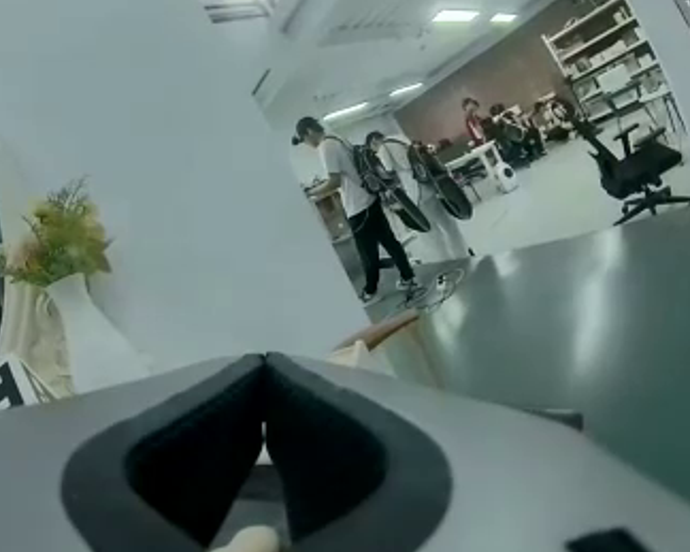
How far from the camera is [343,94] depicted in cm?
429.3

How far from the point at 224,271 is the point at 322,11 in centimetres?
271.3

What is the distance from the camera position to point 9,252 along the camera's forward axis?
27.0 centimetres

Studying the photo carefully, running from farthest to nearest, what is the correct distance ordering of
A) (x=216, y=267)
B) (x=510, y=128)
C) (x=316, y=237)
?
1. (x=510, y=128)
2. (x=316, y=237)
3. (x=216, y=267)

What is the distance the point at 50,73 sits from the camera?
357 mm

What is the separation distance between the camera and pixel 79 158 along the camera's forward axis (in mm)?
410

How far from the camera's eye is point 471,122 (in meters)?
4.524

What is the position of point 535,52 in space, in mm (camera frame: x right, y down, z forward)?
(3036, -3061, 3890)

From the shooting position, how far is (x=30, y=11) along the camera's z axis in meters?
0.306

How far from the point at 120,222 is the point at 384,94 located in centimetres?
500.1

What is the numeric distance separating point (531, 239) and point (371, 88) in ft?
11.290

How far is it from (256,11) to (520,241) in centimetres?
332.2

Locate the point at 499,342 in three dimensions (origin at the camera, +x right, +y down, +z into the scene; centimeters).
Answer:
(71.8, 32.0, 152.3)

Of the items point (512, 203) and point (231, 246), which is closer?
point (231, 246)

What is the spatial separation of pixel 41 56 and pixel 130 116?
0.775ft

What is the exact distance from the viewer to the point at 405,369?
0.753m

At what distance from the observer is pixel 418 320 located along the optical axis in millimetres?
764

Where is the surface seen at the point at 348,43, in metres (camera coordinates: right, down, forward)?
(0.152, -2.540, 3.012)

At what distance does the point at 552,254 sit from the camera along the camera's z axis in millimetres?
2052

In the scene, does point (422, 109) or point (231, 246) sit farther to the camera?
point (422, 109)

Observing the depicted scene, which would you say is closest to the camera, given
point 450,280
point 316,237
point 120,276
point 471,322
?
point 120,276

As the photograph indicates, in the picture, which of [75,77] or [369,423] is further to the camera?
[75,77]

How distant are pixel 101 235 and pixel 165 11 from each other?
60.0 cm
